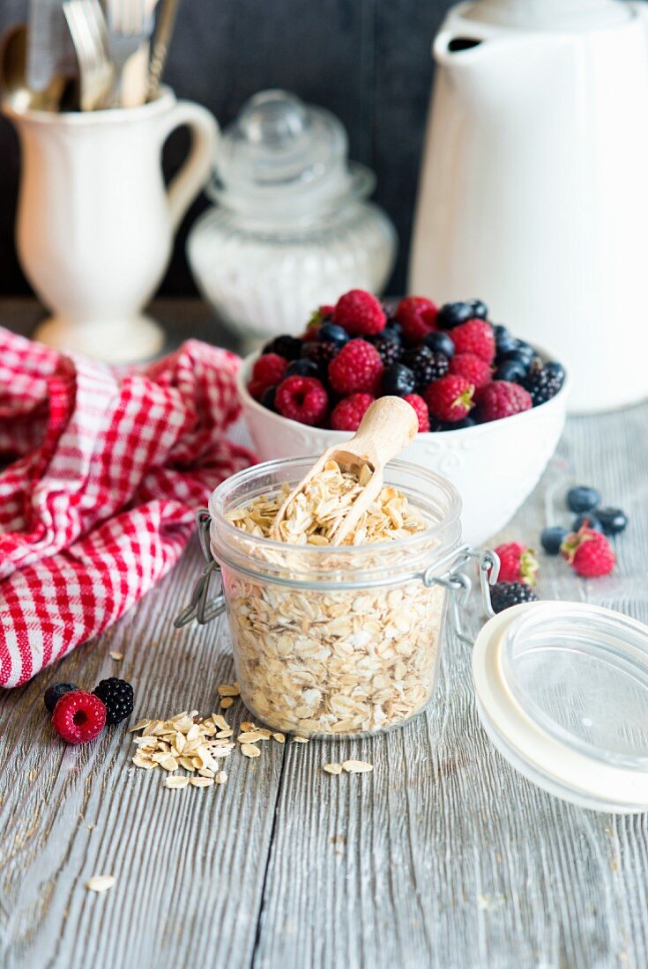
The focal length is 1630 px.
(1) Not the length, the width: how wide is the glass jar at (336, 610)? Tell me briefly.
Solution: Maybe 3.7 in.
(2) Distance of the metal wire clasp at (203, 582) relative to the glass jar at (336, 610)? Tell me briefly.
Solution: Around 3.3 in.
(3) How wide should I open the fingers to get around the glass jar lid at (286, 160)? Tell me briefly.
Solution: Somewhere near 3.6 in.
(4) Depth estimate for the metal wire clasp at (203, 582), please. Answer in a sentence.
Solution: The camera is 26.7 in from the metal wire clasp at (203, 582).
